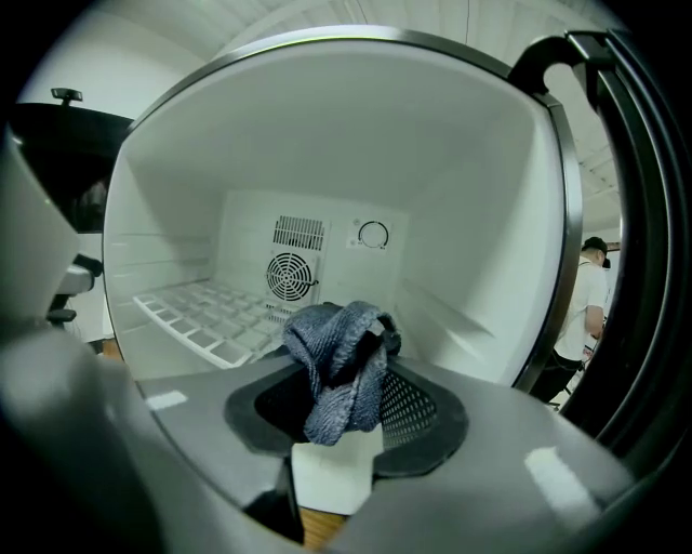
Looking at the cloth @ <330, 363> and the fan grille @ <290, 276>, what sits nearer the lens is the cloth.
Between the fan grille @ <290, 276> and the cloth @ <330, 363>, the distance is 20.8 centimeters.
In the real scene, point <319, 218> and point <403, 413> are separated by 25.6 centimeters, point to point.
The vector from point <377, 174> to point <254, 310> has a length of 23.4 centimeters.
